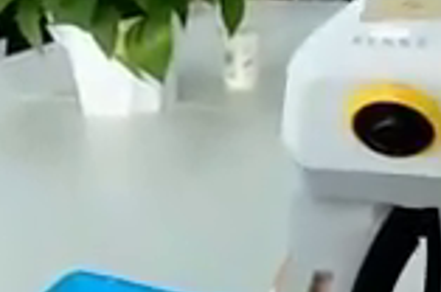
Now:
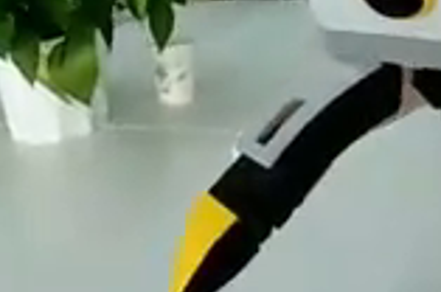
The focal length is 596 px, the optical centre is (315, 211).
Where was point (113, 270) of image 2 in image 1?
[181, 227]
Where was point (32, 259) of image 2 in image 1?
[103, 214]
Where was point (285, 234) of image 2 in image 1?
hidden
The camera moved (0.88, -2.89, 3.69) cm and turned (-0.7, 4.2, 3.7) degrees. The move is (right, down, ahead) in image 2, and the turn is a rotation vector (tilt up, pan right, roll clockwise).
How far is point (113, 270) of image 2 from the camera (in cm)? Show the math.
Match in image 1: (181, 227)
Lens distortion: too large to triangulate
Depth by eye ≈ 41.8 cm
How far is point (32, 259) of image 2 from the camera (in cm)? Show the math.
Match in image 1: (103, 214)
Lens distortion: too large to triangulate
Depth by eye ≈ 43.3 cm
